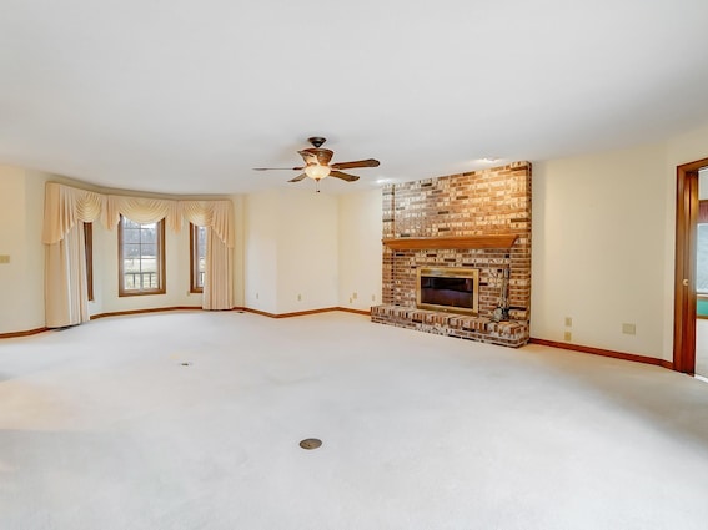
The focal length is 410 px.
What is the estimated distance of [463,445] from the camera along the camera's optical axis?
252 cm

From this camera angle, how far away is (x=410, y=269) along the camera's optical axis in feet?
21.9

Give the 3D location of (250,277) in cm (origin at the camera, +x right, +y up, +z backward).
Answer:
(-201, -24, -777)

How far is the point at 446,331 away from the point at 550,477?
3.52 meters

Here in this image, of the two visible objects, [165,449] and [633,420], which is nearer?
[165,449]

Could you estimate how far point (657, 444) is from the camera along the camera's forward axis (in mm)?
2566

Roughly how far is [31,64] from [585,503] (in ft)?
12.7

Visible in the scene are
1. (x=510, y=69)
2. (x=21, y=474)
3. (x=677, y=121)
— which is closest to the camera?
(x=21, y=474)

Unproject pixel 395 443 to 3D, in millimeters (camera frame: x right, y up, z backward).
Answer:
(253, -1112, -2536)

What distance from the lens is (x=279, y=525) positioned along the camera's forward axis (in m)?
1.77

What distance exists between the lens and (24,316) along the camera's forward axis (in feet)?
17.8

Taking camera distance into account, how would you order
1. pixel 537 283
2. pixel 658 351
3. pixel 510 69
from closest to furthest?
pixel 510 69 < pixel 658 351 < pixel 537 283

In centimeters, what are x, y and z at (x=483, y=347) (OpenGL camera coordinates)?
(159, -102, -505)

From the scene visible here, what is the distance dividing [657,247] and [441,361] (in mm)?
2578

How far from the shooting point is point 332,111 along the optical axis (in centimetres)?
325

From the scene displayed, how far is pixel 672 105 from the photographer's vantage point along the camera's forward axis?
325 centimetres

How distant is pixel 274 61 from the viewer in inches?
95.5

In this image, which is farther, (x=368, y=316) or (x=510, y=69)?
(x=368, y=316)

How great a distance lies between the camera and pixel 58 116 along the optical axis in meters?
3.31

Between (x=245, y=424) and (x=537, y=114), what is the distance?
3.31 metres

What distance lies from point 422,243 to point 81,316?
5.43m

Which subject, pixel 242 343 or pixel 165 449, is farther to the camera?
pixel 242 343

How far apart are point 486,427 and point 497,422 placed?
13cm
